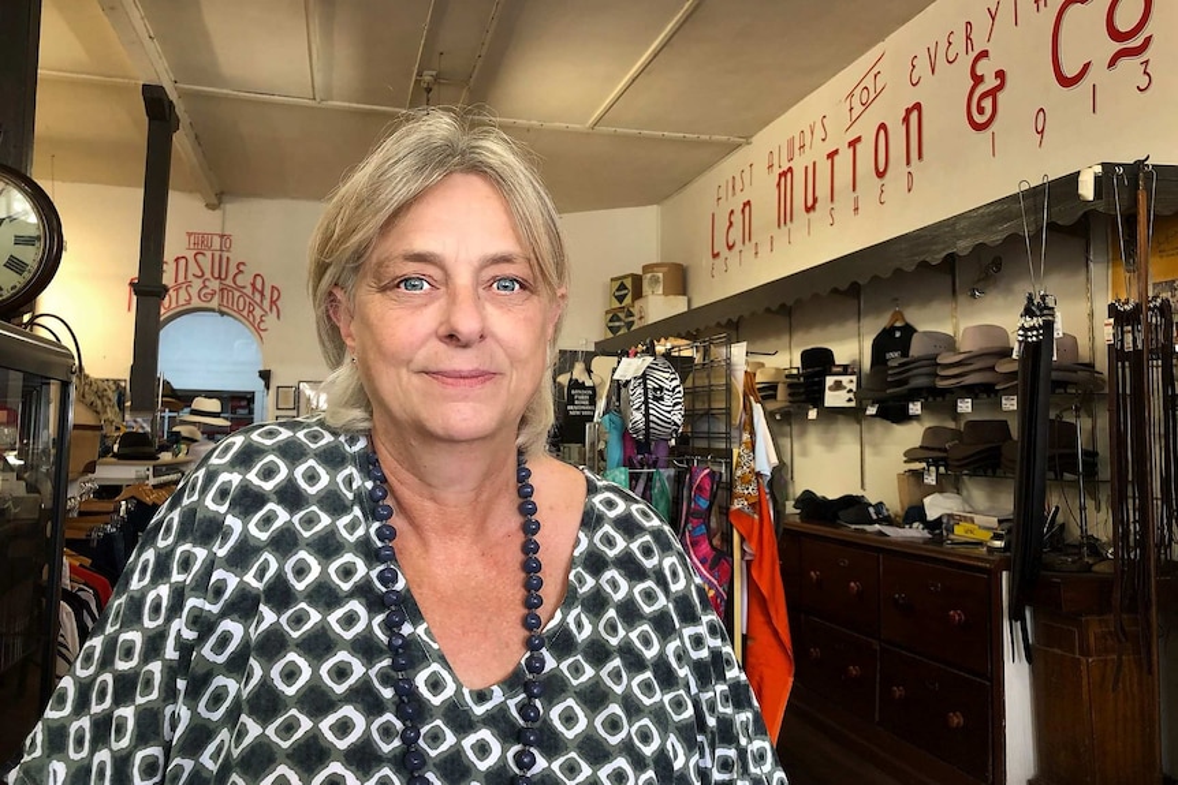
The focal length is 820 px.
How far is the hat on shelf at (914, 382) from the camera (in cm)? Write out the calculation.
Edge pixels: (887, 384), (935, 381)
Real size ≈ 22.7 cm
Apparent size = √((935 − 887)² + (384 − 381)²) = 48 px
Distance = focal length × real size / apparent size = 820 × 22.7 / 48 = 387.8 cm
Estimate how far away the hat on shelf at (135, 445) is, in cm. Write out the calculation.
Edge pixels: (114, 451), (158, 451)
Real size ≈ 25.4 cm
Apparent size = 158 − 114 = 44 px
Distance = focal length × real size / apparent size = 820 × 25.4 / 44 = 473.4 cm
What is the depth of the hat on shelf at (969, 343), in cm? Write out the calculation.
Edge pixels: (938, 357), (1011, 348)
Real size ≈ 32.6 cm
Apparent size = √((1011 − 938)² + (357 − 348)²) = 74 px
Distance = focal length × real size / apparent size = 820 × 32.6 / 74 = 361.2 cm
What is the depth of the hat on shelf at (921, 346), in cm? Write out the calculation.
Edge pixels: (888, 362), (956, 345)
Real size ≈ 34.5 cm
Apparent size = √((956 − 888)² + (362 − 345)²) = 70 px
Distance = focal length × real size / apparent size = 820 × 34.5 / 70 = 404.1 cm
